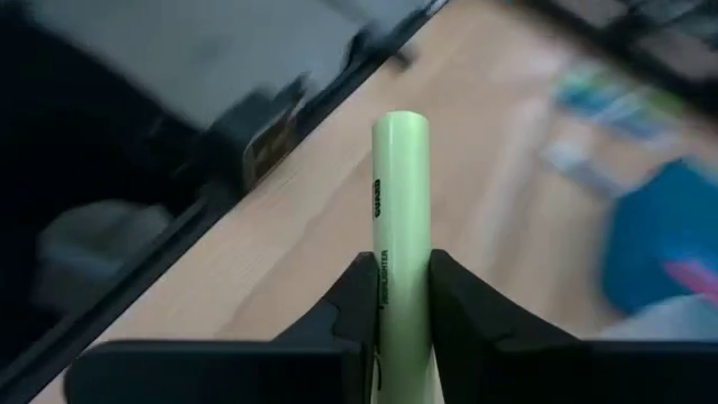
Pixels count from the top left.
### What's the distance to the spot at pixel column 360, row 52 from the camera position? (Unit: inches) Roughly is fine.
Roughly 14 inches.

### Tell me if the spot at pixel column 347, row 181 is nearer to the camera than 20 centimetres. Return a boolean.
False

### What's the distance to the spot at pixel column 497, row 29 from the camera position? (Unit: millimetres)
Roughly 435 millimetres.

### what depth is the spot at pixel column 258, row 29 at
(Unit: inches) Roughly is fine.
Roughly 53 inches.

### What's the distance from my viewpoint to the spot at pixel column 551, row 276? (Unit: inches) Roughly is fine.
Roughly 11 inches.

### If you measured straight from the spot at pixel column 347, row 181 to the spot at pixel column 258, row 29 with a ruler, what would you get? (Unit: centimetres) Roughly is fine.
Roughly 132 centimetres.

